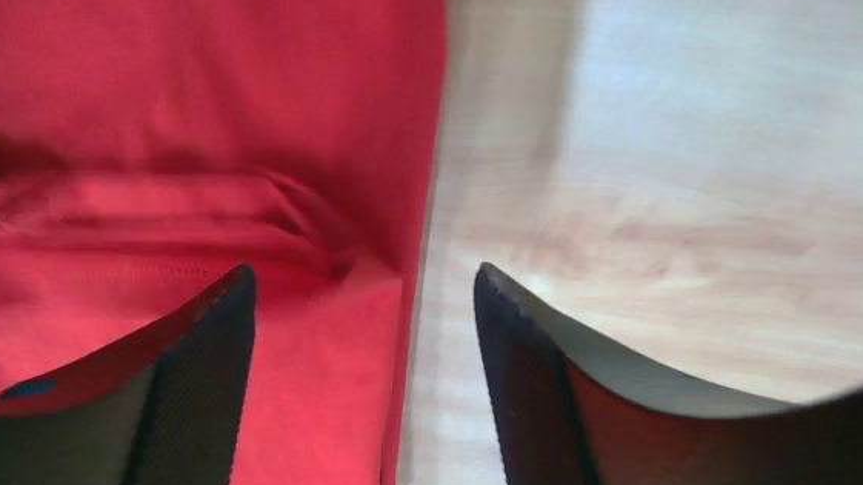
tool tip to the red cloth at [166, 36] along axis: 64 mm
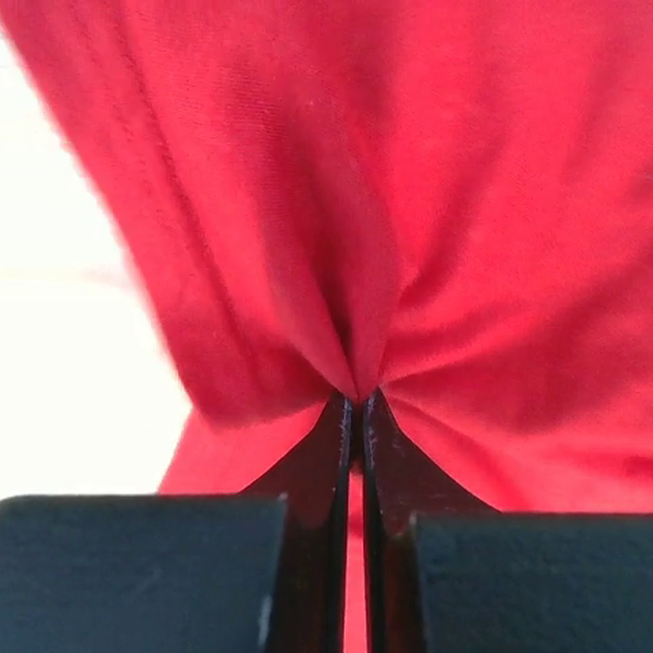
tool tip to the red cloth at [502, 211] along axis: 25 mm
